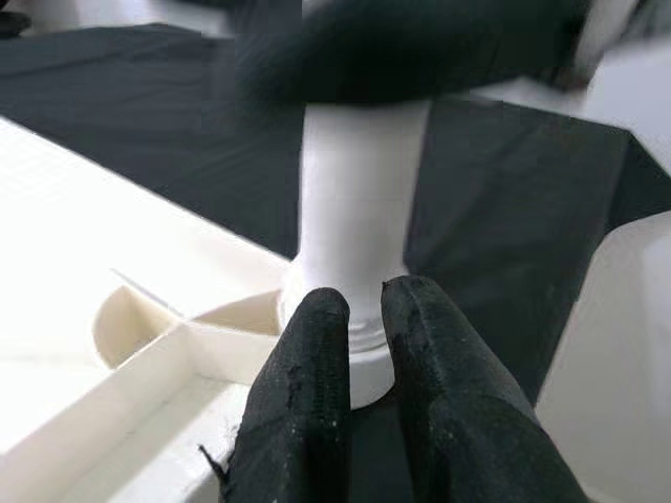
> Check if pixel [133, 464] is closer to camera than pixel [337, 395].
No
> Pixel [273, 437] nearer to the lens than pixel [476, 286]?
Yes
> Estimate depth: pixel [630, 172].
43.4 cm
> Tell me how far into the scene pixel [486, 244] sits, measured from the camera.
31.7 cm
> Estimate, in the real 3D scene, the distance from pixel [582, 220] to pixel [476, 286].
14.4 cm
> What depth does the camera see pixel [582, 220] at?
35.4 cm
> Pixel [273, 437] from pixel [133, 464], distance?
14.1 cm
